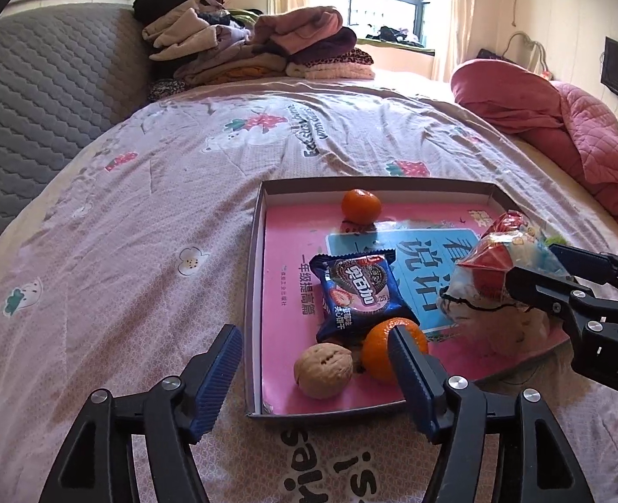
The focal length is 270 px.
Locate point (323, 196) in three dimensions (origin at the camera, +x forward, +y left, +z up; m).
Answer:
(0.282, -0.015, 0.059)

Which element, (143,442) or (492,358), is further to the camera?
(492,358)

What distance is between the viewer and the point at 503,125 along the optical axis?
1.899 ft

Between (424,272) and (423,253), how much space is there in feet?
0.077

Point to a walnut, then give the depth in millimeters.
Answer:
(323, 370), 135 millimeters

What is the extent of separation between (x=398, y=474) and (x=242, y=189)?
0.984 feet

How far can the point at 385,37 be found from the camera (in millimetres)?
2083

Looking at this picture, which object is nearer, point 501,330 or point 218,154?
point 501,330

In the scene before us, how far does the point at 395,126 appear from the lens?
0.474 meters

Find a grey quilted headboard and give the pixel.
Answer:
[39, 105]

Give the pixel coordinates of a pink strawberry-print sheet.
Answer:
(148, 222)

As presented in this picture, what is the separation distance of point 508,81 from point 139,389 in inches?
39.73

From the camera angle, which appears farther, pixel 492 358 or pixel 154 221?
pixel 154 221

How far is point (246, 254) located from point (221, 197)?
86 mm

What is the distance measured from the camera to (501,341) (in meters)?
0.134

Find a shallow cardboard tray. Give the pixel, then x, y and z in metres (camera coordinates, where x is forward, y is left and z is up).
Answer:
(252, 292), at (0.179, 0.039, -0.028)

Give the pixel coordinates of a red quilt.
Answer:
[583,135]

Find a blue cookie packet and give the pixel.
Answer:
(359, 296)

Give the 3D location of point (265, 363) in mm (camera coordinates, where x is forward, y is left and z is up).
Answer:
(160, 28, -72)

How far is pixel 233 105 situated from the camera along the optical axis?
548 millimetres

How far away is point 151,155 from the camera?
0.380m

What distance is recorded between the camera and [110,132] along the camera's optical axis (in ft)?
1.709

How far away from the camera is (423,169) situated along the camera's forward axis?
0.360m
